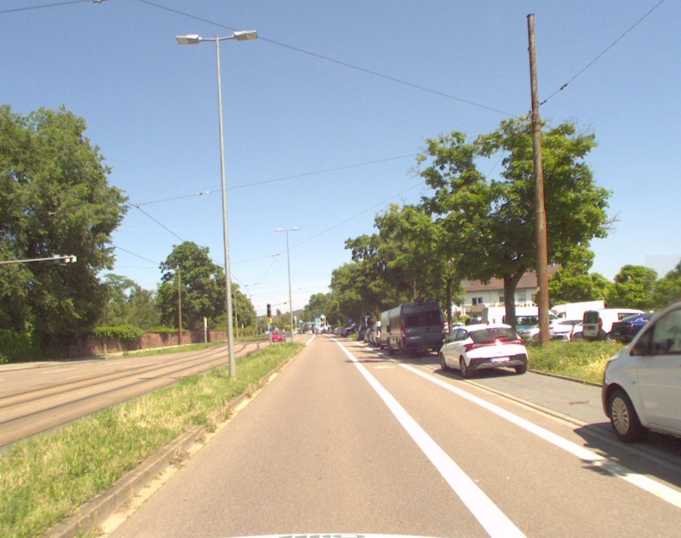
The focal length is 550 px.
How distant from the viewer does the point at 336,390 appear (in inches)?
532

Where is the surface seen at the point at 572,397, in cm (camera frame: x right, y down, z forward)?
(447, 249, 1072)

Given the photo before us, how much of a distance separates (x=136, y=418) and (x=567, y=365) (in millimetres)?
10824

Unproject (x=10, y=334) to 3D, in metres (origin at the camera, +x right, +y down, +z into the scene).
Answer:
(-21.18, 4.16, 34.06)

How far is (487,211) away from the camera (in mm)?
21375

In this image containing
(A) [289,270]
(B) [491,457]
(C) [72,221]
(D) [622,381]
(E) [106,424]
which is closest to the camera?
(B) [491,457]

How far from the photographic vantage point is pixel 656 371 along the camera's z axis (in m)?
6.29

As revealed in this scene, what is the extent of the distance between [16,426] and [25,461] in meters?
4.87

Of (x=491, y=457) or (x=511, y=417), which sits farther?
(x=511, y=417)

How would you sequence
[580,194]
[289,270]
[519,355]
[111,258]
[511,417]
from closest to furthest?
[511,417] → [519,355] → [580,194] → [111,258] → [289,270]

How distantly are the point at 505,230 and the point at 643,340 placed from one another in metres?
13.7

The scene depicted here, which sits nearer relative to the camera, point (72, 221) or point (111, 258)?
point (72, 221)

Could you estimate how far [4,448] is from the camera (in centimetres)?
773

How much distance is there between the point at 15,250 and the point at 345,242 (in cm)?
3503

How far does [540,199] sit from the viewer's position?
17.8 m

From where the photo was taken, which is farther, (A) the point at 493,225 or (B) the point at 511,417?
(A) the point at 493,225

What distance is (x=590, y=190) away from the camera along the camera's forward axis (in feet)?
60.1

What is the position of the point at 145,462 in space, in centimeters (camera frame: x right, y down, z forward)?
(-212, 207, 570)

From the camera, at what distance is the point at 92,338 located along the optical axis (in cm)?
4683

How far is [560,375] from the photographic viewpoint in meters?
13.9

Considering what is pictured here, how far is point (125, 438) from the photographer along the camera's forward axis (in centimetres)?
685

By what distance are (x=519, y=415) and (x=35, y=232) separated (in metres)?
32.3

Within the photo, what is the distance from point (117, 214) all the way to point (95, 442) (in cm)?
3361
